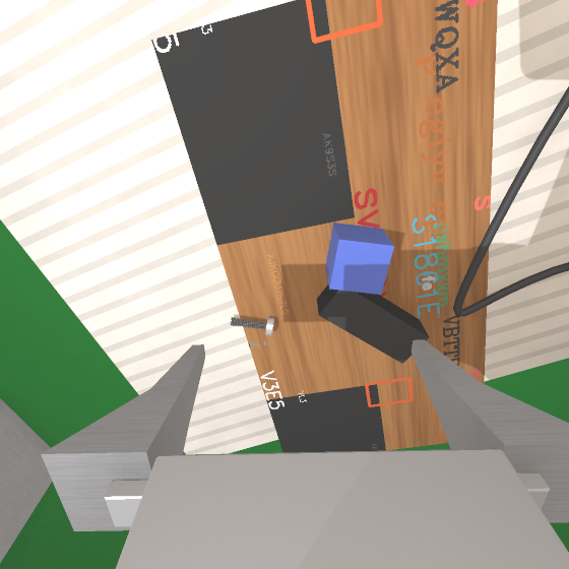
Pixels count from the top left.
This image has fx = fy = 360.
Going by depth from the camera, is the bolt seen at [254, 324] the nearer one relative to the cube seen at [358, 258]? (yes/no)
No
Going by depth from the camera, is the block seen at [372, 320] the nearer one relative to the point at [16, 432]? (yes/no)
Yes
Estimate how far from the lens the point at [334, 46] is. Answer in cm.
22.9 centimeters
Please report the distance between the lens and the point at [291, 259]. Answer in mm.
295 millimeters
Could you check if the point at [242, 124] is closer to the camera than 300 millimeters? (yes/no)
Yes
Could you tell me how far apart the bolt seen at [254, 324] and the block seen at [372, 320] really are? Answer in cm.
9.8 centimeters
